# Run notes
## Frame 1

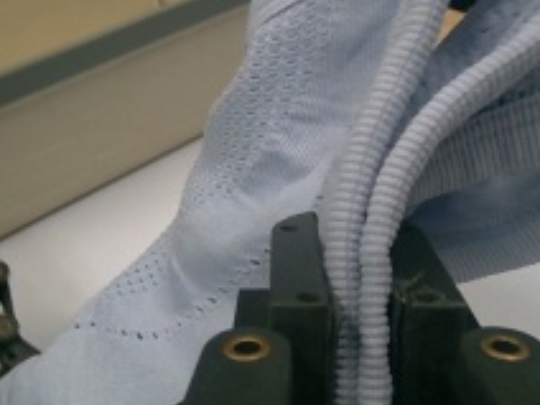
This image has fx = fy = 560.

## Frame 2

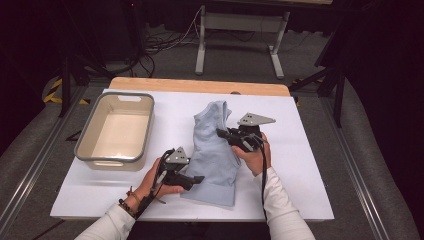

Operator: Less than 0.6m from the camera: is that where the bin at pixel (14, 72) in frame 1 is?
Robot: Yes.
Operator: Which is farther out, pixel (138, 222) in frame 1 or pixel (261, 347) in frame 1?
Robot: Pixel (138, 222) in frame 1.
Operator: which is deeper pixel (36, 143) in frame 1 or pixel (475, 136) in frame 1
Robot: Pixel (36, 143) in frame 1.
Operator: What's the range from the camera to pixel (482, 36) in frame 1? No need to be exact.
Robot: About 0.10m.
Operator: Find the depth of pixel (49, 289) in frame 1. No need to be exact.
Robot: About 0.28m.
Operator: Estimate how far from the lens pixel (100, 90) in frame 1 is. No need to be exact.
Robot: About 0.30m.
